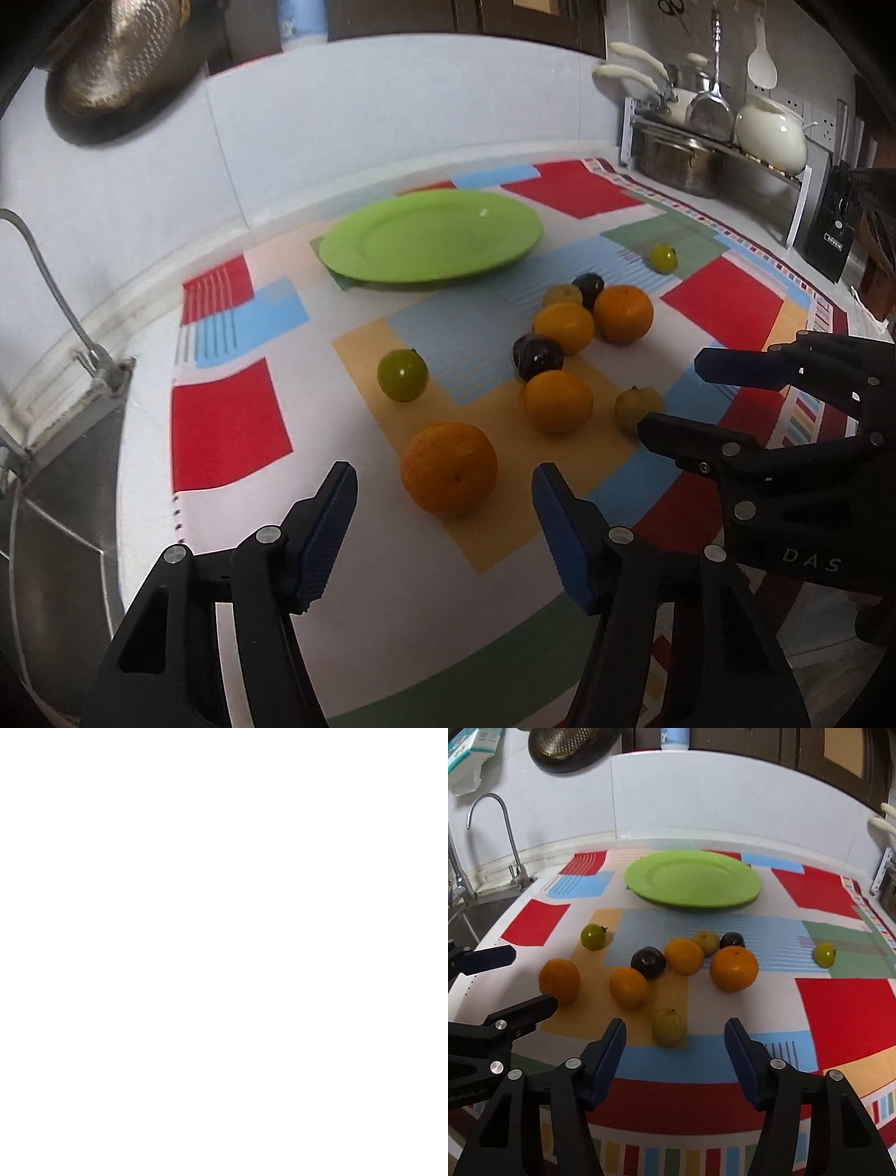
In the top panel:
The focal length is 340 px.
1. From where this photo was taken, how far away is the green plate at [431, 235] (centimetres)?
Approximately 32.6 centimetres.
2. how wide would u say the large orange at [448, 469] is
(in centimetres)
Approximately 4.0 centimetres.
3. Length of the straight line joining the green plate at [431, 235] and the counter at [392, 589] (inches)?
Just about 12.1 inches.
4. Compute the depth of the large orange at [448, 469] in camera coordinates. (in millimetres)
Close to 127 millimetres.
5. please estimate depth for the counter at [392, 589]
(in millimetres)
Roughly 126 millimetres from the viewpoint.
